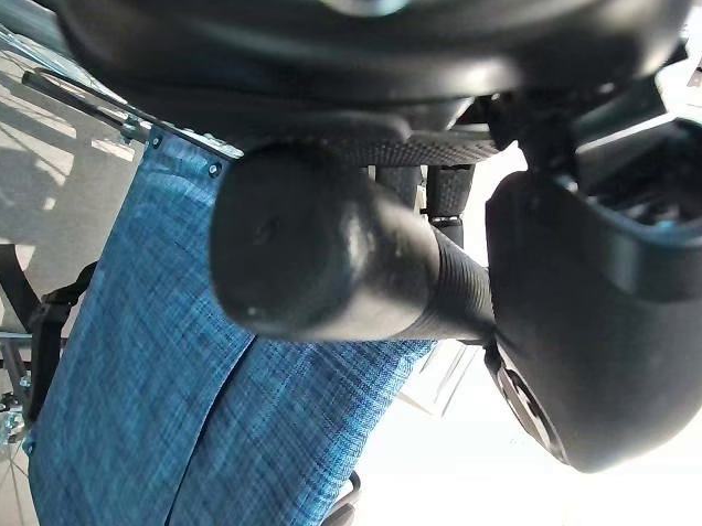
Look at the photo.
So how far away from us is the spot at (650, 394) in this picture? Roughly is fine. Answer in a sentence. I'd say 0.06 m.
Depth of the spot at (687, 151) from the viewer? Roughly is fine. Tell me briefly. Approximately 0.05 m.
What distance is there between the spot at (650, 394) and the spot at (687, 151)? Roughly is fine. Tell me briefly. Roughly 0.04 m.
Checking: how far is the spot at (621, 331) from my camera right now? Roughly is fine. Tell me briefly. Around 0.05 m.
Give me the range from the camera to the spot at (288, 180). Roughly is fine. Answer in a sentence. The camera is 0.06 m from the spot at (288, 180).
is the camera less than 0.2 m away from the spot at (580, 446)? yes
